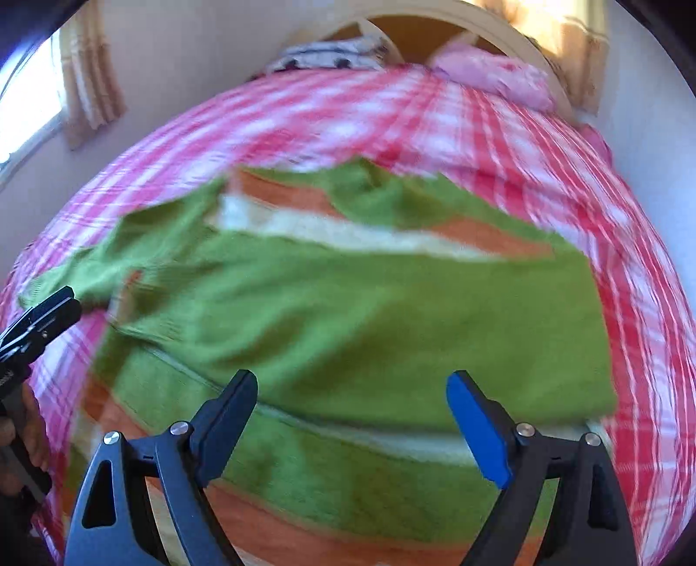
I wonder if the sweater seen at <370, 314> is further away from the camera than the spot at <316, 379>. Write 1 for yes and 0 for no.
1
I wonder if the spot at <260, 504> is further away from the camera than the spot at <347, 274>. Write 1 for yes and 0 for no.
0
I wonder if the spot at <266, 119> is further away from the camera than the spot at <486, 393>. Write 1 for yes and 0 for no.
1
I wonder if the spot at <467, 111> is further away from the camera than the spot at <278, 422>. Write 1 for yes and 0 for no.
1
